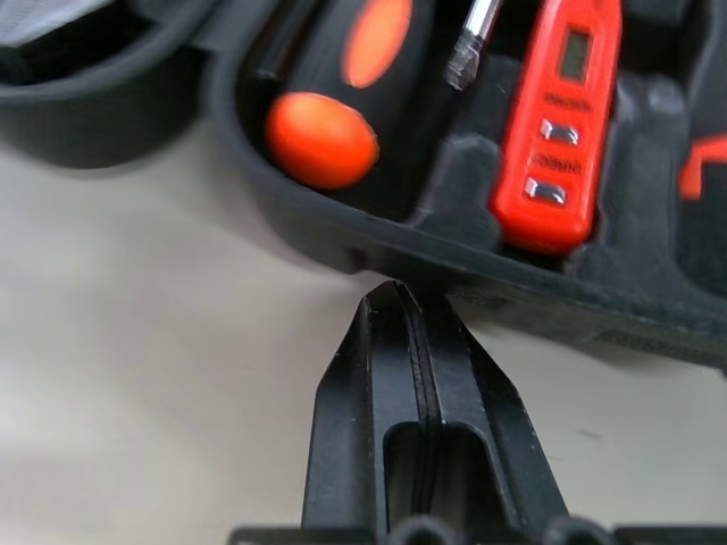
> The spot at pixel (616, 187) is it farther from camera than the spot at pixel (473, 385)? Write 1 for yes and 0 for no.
1
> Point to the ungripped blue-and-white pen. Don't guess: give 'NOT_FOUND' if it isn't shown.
NOT_FOUND
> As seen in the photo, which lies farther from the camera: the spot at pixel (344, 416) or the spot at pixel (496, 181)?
the spot at pixel (496, 181)
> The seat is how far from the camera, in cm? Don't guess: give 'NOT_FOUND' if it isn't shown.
NOT_FOUND
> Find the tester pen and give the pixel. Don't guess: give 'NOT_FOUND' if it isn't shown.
(557, 126)
